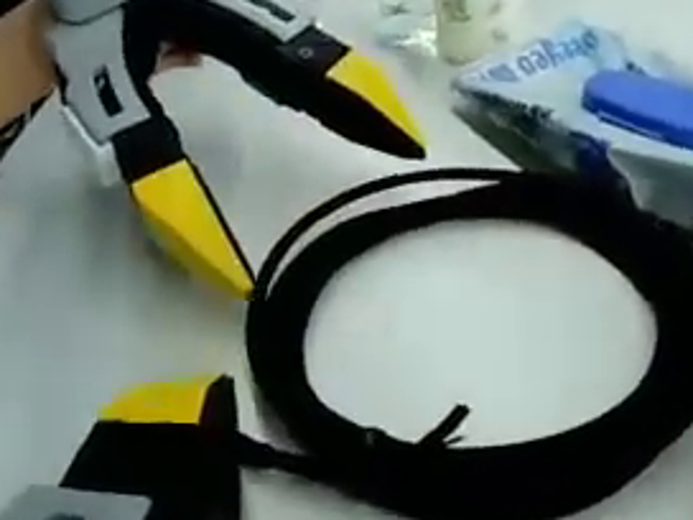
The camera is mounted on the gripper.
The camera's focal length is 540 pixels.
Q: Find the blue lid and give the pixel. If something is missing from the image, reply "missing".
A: (691, 126)
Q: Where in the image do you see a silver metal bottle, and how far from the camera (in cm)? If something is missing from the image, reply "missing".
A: missing
